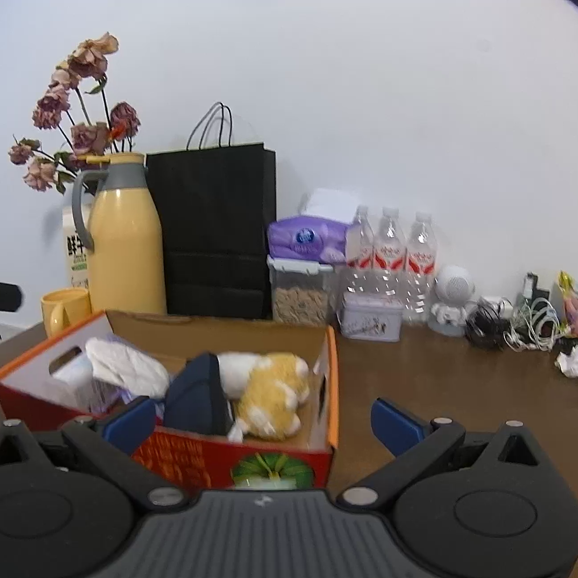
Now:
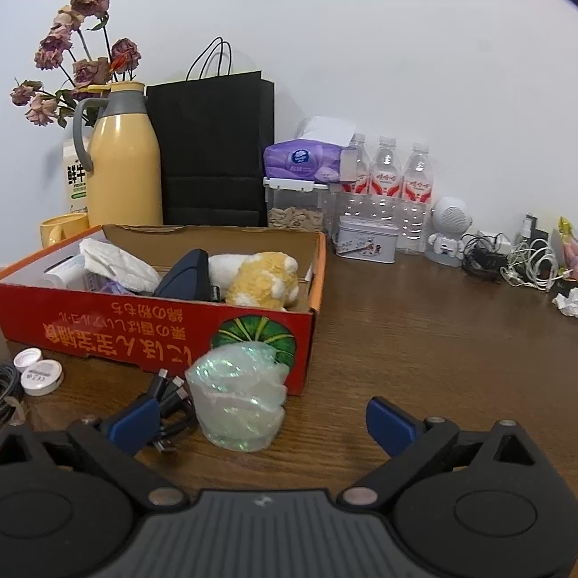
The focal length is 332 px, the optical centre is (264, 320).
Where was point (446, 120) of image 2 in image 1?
[448, 185]
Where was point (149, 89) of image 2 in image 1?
[149, 158]
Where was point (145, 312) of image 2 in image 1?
[163, 442]
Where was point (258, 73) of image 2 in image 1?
[260, 145]
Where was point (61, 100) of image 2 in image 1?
[60, 163]
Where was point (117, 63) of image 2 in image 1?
[116, 132]
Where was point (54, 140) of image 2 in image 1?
[53, 201]
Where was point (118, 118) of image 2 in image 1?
[118, 192]
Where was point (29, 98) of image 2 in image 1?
[27, 158]
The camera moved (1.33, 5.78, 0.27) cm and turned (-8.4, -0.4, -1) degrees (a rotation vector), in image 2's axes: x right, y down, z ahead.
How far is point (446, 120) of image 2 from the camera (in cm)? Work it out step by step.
In image 1: (448, 185)
Lens distortion: too large to triangulate
Estimated depth ≈ 49.4 cm
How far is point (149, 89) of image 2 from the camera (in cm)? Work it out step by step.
In image 1: (149, 158)
Lens distortion: too large to triangulate
Estimated depth ≈ 51.4 cm
